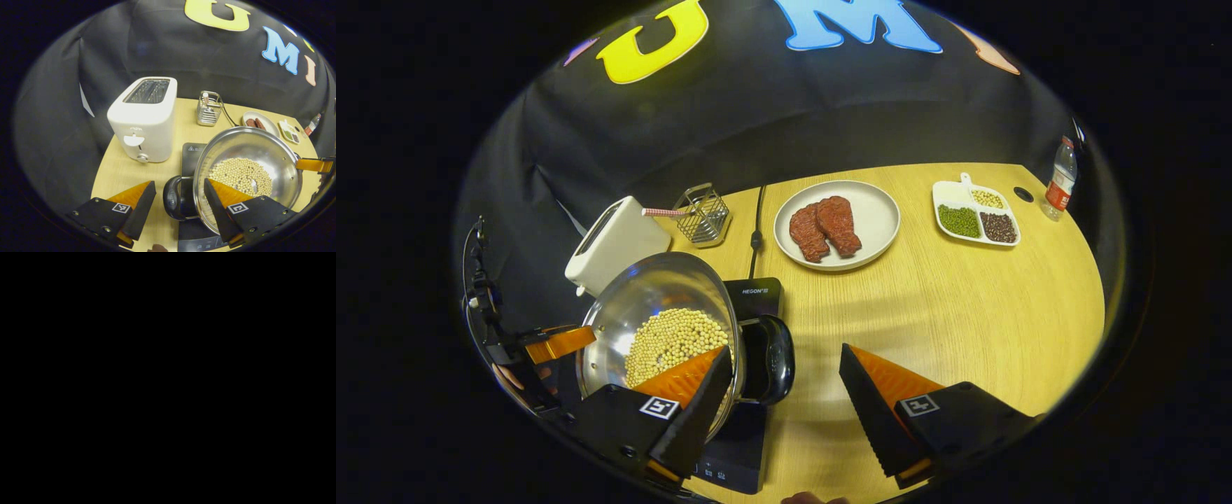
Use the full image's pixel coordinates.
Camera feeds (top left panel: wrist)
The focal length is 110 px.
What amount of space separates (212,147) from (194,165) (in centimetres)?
9.1

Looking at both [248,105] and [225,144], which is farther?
[248,105]

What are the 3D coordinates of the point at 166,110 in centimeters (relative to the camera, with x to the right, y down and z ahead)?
(-0.2, -3.2, 20.8)

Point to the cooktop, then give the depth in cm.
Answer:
(192, 154), 27.6 cm

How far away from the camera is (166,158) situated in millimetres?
297

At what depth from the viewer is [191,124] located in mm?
422

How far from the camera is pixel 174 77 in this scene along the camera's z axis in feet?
1.611

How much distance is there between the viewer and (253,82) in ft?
1.426

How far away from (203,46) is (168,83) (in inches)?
11.71

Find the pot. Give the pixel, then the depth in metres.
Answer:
[247, 168], 0.211 metres

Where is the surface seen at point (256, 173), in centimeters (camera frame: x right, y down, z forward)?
(22.0, 13.8, 19.4)

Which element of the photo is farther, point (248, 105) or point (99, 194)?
point (248, 105)

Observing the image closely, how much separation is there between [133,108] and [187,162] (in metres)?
0.188

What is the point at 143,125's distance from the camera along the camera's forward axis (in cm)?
19.7

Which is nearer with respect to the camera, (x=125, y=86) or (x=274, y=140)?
(x=274, y=140)

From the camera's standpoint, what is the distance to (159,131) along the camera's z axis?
21.0 centimetres

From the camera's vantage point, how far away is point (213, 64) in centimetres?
41.4

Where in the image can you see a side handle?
(172, 198)

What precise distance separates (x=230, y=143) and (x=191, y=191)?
5.97 inches

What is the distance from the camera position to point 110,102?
0.608 m
